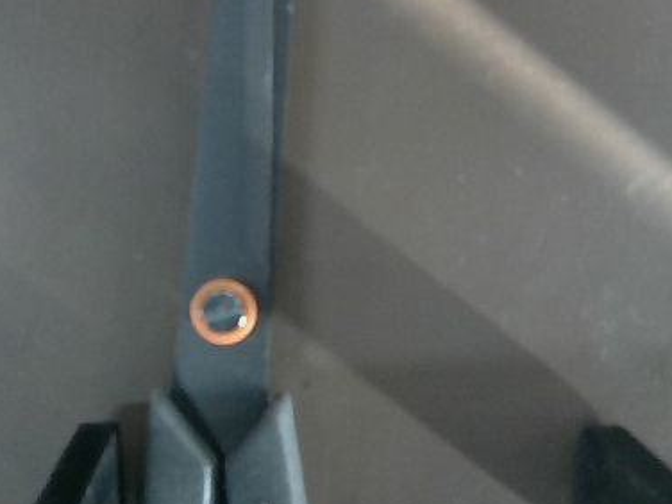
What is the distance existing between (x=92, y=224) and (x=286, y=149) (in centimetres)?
3.5

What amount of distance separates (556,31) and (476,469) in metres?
0.072

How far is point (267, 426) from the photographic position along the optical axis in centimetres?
13.0

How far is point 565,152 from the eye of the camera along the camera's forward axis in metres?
0.132

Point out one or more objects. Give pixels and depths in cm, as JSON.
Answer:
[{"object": "scissors", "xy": [233, 261], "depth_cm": 13.3}]

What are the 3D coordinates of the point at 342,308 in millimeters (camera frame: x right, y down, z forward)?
(1, 9, 138)

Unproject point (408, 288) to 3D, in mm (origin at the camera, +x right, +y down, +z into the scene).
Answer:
(12, 6, 137)

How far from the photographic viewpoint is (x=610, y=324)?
0.137 m

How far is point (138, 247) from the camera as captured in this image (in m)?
0.139

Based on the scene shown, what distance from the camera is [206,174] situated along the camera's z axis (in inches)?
5.22

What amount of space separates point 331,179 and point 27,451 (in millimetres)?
73

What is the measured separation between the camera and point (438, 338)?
0.139 meters

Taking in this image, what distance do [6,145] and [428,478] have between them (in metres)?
0.090

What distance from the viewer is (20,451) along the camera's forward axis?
0.146 metres

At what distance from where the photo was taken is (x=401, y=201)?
135mm
